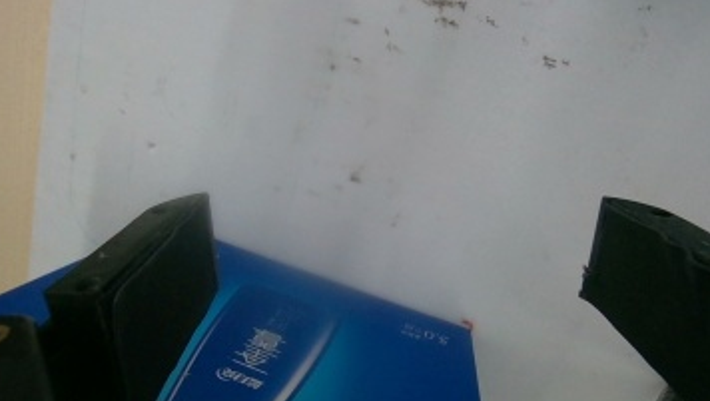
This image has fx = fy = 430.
i need the depth for the point at (4,258)
Answer: 0.388 m
Straight-line distance, the point at (455,294) to the point at (369,214)?
Answer: 0.085 m
depth of the point at (357,324)
Answer: 0.278 m
Camera-to-point at (369,214) range?
Answer: 0.308 m
Range to the point at (597,396)?
Answer: 0.314 m
Tell me the distance from the viewpoint to the point at (465,276).
Answer: 0.308 m
From where the camera sits, does the point at (637,16) lie nearer than the point at (455,294)?
Answer: yes
What distance is there between the point at (465,276) and the point at (357,324)?
Answer: 0.086 m
